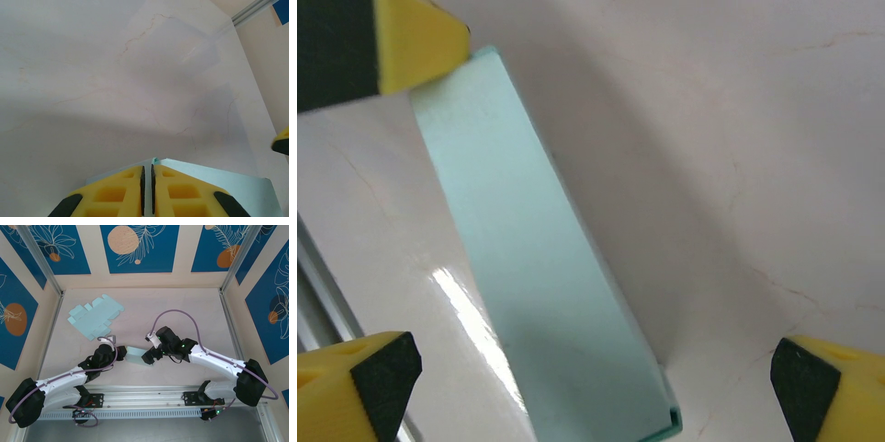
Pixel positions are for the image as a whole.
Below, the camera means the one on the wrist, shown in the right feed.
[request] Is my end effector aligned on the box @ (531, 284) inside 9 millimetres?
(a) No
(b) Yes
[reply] (a)
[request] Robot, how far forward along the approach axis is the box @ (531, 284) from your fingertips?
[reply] 28 millimetres
